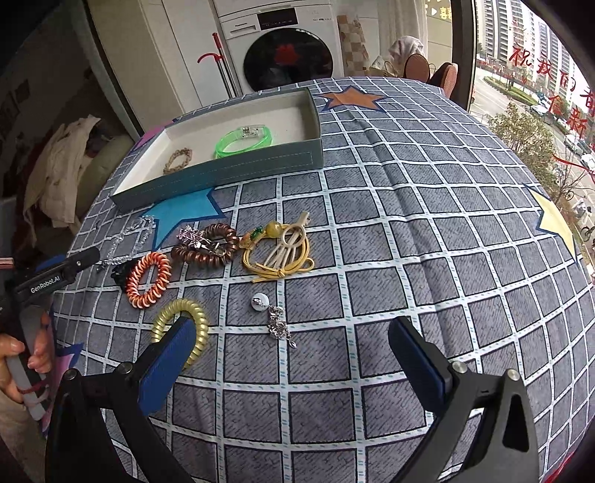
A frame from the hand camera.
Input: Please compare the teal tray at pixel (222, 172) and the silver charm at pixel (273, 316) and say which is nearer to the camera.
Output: The silver charm is nearer.
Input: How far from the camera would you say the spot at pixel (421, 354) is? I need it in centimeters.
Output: It's roughly 7 centimeters from the lens.
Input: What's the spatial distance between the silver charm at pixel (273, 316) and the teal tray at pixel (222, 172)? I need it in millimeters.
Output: Roughly 163 millimeters in a straight line.
